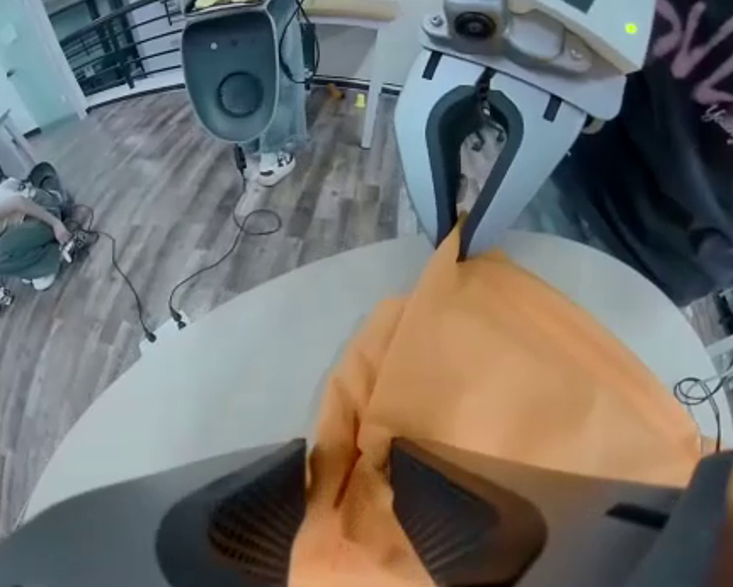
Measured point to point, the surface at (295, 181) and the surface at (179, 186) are 63.4 centimeters apart.
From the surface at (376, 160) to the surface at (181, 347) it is 154.5 centimeters.
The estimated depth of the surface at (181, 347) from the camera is 11.8 centimeters.
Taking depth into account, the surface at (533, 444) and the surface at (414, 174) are 16.2 centimeters apart.
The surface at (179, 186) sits 112.2 centimeters from the camera.
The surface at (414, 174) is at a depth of 13.6 centimeters.
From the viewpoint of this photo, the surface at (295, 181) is 123.9 centimeters away.
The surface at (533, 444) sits 11.3 centimeters from the camera.
